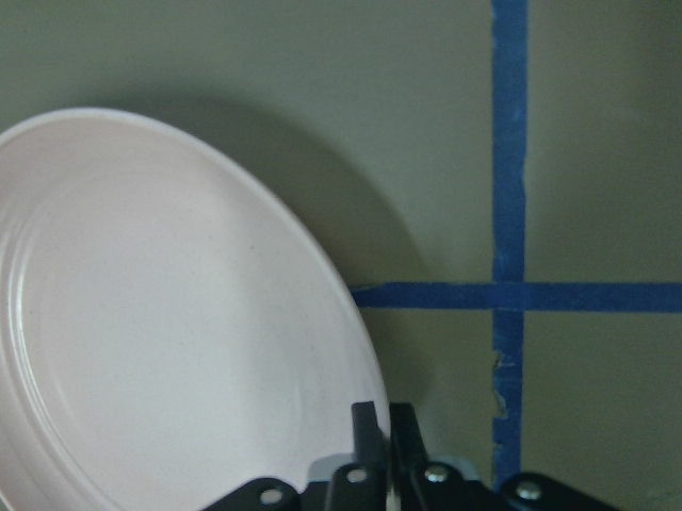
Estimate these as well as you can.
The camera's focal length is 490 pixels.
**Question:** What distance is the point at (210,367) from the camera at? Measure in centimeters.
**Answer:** 17.2 centimeters

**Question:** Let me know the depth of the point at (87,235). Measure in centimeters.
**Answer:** 17.9 centimeters

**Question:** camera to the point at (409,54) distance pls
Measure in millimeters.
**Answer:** 150 millimeters

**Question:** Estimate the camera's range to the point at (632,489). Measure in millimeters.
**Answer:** 172 millimeters

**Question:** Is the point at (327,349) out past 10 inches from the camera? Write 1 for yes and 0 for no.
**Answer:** 0

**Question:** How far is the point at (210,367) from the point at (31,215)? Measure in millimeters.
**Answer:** 90 millimeters

